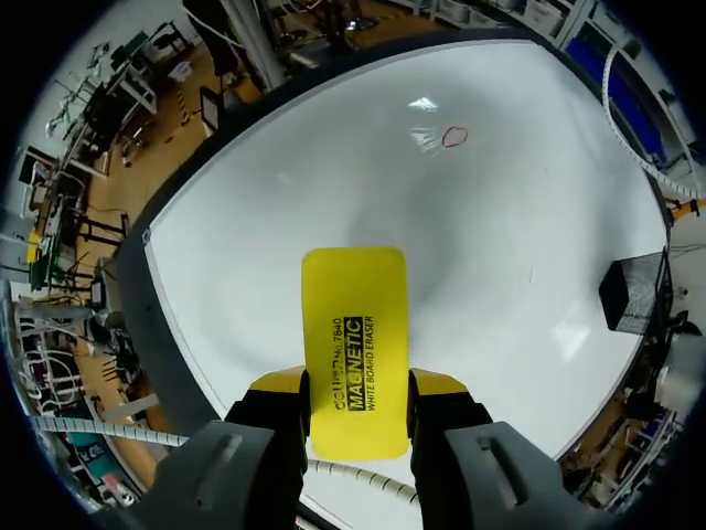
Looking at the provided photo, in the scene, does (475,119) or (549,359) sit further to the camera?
(475,119)

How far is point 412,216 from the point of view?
192 millimetres

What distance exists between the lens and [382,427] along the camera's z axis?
83mm

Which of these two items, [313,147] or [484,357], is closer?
[484,357]

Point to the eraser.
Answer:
(353, 337)

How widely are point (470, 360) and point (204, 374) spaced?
269mm

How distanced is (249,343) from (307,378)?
13.3cm

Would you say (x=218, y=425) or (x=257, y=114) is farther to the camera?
(x=257, y=114)

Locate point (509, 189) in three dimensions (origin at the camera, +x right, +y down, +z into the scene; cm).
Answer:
(15.0, -8.1, 18.7)

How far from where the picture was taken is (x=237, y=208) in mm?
207

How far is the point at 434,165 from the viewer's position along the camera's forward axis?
0.195 m

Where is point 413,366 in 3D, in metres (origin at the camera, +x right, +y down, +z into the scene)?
(0.046, 0.080, 0.180)

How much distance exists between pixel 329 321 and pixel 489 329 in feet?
0.511

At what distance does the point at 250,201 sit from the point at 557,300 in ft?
1.075

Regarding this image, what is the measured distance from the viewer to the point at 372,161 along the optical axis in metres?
0.200

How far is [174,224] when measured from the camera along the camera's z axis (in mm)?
215

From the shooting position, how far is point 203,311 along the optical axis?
0.200 m

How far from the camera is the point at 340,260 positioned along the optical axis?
0.097 m
